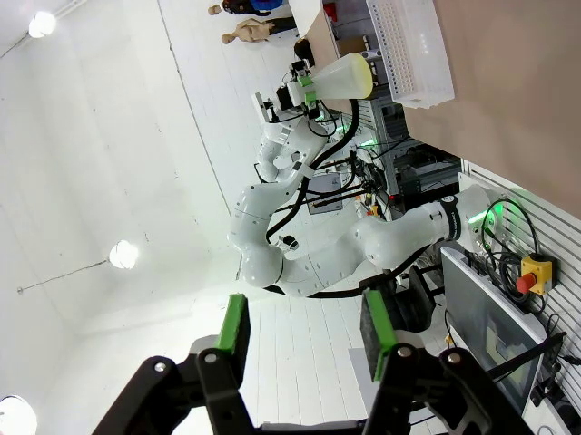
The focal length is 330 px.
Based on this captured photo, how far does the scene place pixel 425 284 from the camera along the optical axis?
2.468 metres

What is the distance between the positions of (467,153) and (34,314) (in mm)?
4848

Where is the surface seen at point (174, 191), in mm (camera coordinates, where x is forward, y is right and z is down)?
(4805, -1793, -462)

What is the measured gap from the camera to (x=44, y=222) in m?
3.914

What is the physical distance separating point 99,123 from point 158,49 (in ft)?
4.701

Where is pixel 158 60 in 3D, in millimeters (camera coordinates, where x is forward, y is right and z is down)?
(4046, -1911, -2313)

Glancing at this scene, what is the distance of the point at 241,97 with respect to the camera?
4.413m

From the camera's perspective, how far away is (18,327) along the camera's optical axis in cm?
294.1

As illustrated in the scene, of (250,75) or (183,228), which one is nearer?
(250,75)

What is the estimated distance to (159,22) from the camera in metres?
3.819

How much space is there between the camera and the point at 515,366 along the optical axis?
1.641 feet

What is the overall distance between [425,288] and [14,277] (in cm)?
469.3

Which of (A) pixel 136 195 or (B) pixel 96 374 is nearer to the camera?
(B) pixel 96 374

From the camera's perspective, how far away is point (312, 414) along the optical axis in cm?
239.9

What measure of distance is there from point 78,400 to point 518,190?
13.936ft

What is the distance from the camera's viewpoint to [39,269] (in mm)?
3614

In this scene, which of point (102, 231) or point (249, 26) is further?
point (102, 231)
